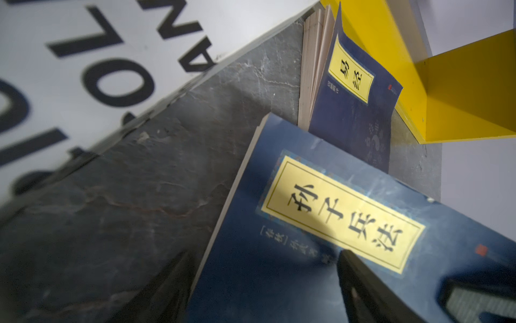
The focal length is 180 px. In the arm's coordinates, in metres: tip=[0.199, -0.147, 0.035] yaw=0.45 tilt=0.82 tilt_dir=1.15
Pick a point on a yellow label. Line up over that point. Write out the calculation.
Yellow label: pixel (307, 223)
Spot straight below the gripper: (259, 263)
Offset right in the picture ≈ 0.022 m
Offset up in the picture ≈ 0.017 m
Picture right, in the arm's axes = (cos(yaw), sin(yaw)) = (cos(0.45), sin(0.45)) = (0.900, 0.435)
Picture up, in the arm's axes = (-sin(yaw), cos(yaw)) = (-0.435, 0.900)
Move = offset right × picture right + offset up × picture up = 0.022 × (0.900, 0.435) + 0.017 × (-0.435, 0.900) = (0.012, 0.025) m
New position = tip + move = (0.199, -0.147) + (0.012, 0.025) = (0.211, -0.122) m
Distance to move = √(0.012² + 0.025²) = 0.028 m
Lined up already (within 0.02 m)? 0.028 ≥ 0.02, so no
